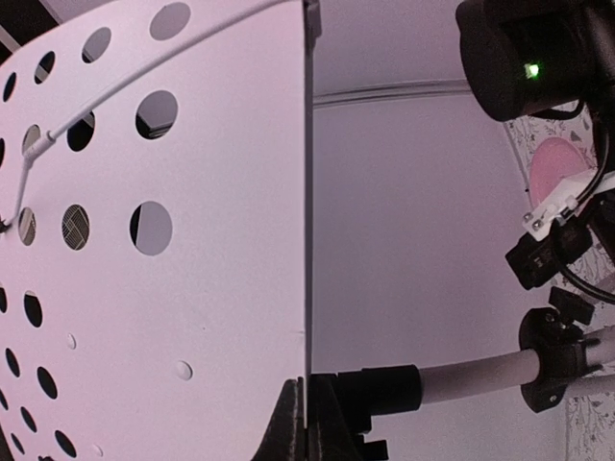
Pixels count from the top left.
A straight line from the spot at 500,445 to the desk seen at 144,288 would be 0.719 metres long.
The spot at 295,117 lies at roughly 0.105 metres from the camera.
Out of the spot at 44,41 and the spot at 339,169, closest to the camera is the spot at 44,41.
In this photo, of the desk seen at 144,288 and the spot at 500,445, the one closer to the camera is the desk seen at 144,288.
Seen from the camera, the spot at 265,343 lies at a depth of 0.104 metres.
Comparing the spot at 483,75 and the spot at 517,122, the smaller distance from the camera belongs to the spot at 483,75.
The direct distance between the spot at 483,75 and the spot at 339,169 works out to 0.595 metres.
